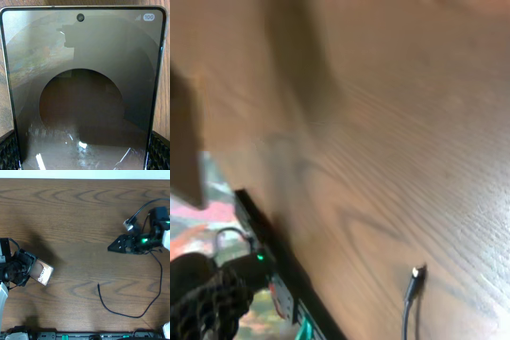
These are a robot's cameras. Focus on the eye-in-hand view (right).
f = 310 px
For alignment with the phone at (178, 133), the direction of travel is left.
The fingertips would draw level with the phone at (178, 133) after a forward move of 10.1 inches.
